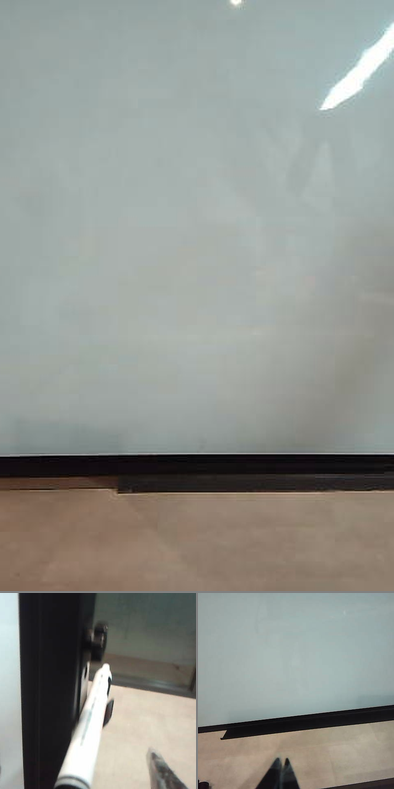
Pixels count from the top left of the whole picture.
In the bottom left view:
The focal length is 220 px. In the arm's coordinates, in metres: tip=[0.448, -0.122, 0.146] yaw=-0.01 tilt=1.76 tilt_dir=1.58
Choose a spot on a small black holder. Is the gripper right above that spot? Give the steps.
Small black holder: pixel (107, 711)
Spot straight below the gripper: (72, 763)
Offset right in the image: about 0.017 m
Offset up in the image: about 0.054 m
Image right, in the arm's axes = (cos(yaw), sin(yaw)) = (cos(-0.01), sin(-0.01)) = (1.000, -0.010)
Image up, in the arm's axes = (-sin(yaw), cos(yaw)) = (0.010, 1.000)
Move = offset right * image right + offset up * image up = 0.017 * (1.000, -0.010) + 0.054 * (0.010, 1.000) = (0.018, 0.054) m
Goal = tip + move = (0.448, -0.122) + (0.018, 0.054) = (0.466, -0.068) m
Length of the move = sqrt(0.018^2 + 0.054^2) = 0.057 m
Lined up (within 0.02 m)? 0.057 >= 0.02, so no
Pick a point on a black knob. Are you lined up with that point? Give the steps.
Black knob: pixel (96, 641)
Spot straight below the gripper: (72, 763)
Offset right in the image: about 0.004 m
Offset up in the image: about 0.036 m
Image right, in the arm's axes = (cos(yaw), sin(yaw)) = (cos(-0.01), sin(-0.01)) = (1.000, -0.010)
Image up, in the arm's axes = (-sin(yaw), cos(yaw)) = (0.010, 1.000)
Move = offset right * image right + offset up * image up = 0.004 * (1.000, -0.010) + 0.036 * (0.010, 1.000) = (0.004, 0.036) m
Goal = tip + move = (0.448, -0.122) + (0.004, 0.036) = (0.452, -0.086) m
Length of the move = sqrt(0.004^2 + 0.036^2) = 0.036 m
Lined up (within 0.02 m)? 0.036 >= 0.02, so no
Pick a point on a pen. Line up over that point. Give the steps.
Pen: pixel (89, 730)
Spot straight below the gripper: (72, 763)
Offset right in the image: about 0.006 m
Offset up in the image: about 0.023 m
Image right, in the arm's axes = (cos(yaw), sin(yaw)) = (cos(-0.01), sin(-0.01)) = (1.000, -0.010)
Image up, in the arm's axes = (-sin(yaw), cos(yaw)) = (0.010, 1.000)
Move = offset right * image right + offset up * image up = 0.006 * (1.000, -0.010) + 0.023 * (0.010, 1.000) = (0.006, 0.023) m
Goal = tip + move = (0.448, -0.122) + (0.006, 0.023) = (0.454, -0.099) m
Length of the move = sqrt(0.006^2 + 0.023^2) = 0.024 m
Already lined up (within 0.02 m)? 0.024 >= 0.02, so no
